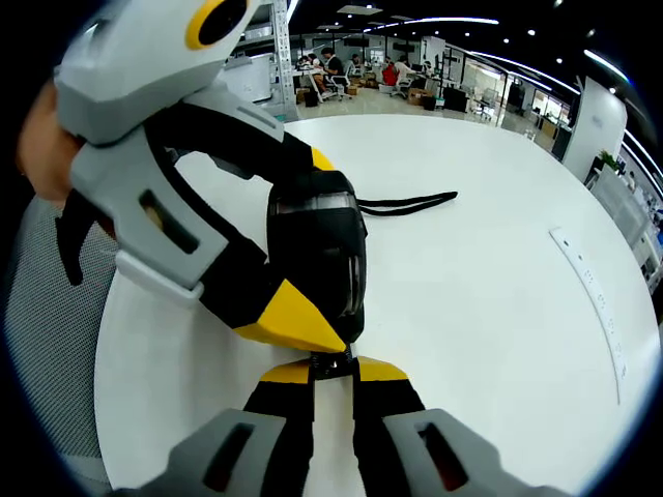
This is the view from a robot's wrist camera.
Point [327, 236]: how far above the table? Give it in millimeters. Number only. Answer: 71
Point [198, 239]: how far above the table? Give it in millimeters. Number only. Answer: 95
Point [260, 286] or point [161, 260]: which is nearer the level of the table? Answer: point [260, 286]
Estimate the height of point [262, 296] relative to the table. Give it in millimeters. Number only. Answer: 74
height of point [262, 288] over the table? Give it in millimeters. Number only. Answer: 74
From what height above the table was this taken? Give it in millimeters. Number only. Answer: 136
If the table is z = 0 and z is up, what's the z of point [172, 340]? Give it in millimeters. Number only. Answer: 0
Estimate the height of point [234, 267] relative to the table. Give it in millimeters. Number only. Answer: 82
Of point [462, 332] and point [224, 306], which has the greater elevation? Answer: point [224, 306]
